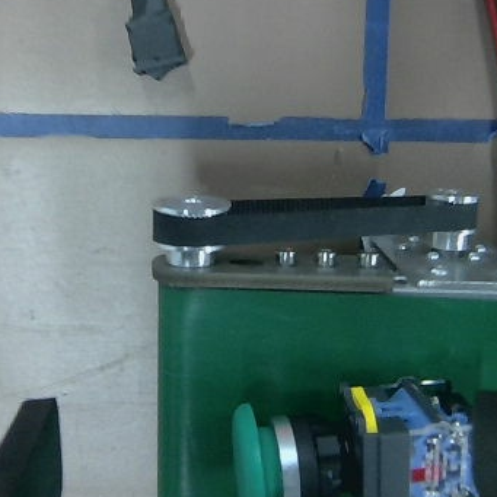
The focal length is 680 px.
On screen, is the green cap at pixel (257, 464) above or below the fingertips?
Below
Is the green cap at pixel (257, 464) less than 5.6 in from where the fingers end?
Yes
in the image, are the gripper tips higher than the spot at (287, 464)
Yes
